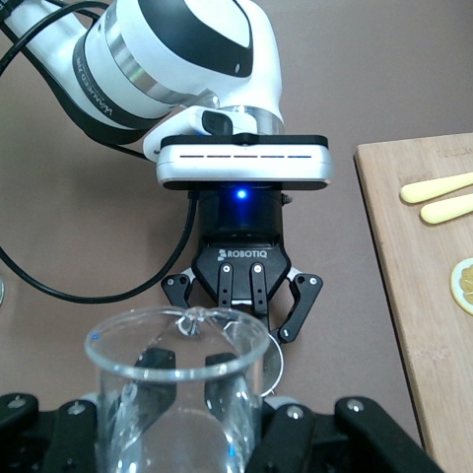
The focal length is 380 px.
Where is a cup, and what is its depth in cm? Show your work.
Location: (175, 389)
Endpoints: (99, 389), (260, 389)
Apparent span = 260 - 99 = 161 px
Actual span ~ 4.7 cm
Depth = focal length * actual span / apparent span = 380 * 4.7 / 161 = 11.1 cm
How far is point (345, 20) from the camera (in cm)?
56.0
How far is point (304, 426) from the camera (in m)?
0.104
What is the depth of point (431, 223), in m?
0.384
